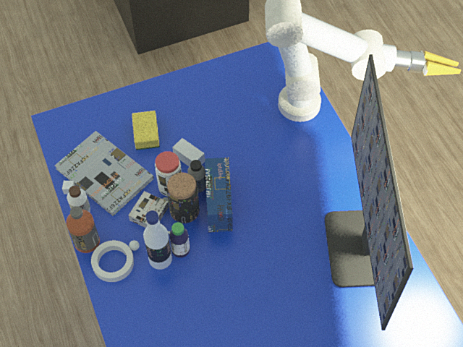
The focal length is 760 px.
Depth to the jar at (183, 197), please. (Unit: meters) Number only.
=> 1.91
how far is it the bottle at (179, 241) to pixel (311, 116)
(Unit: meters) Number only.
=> 0.58
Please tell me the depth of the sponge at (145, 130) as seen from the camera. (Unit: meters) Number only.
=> 2.14
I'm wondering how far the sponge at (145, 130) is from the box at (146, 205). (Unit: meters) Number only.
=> 0.24
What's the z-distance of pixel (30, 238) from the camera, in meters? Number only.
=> 2.86
